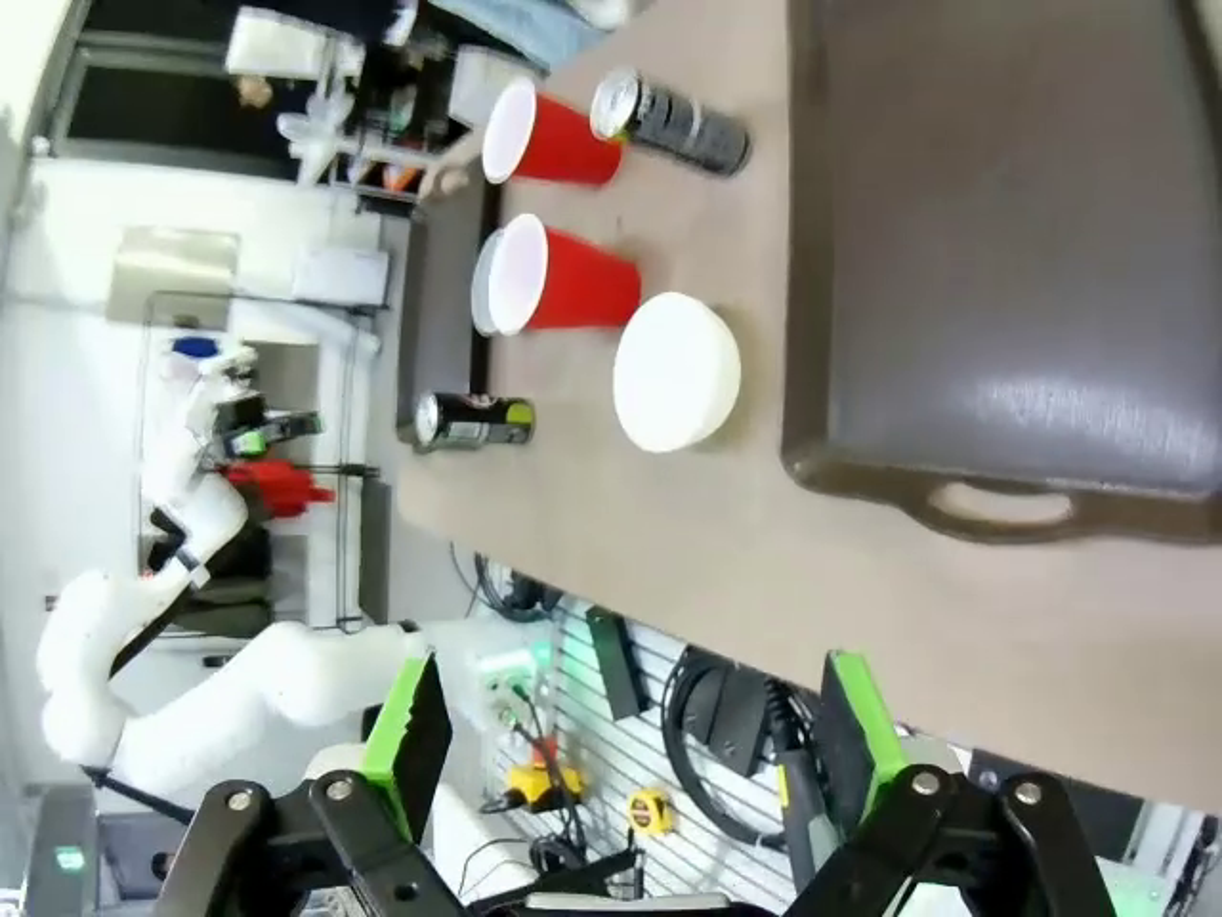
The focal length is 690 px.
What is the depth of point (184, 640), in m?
3.59
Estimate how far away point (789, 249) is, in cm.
41.8
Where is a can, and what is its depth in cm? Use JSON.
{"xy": [634, 109], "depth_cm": 41.6}
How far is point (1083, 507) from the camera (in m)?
0.28
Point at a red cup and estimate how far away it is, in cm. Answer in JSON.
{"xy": [554, 281], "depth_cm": 52.1}
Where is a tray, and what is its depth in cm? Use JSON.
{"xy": [1003, 325], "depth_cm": 32.8}
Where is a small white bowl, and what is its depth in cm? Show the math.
Pixel: (676, 383)
Edge pixels: (676, 293), (676, 449)
Apparent size = 449 − 293 = 156 px
Actual size ≈ 11.1 cm
Depth = focal length × actual size ÷ apparent size = 690 × 11.1 ÷ 156 = 49.1 cm
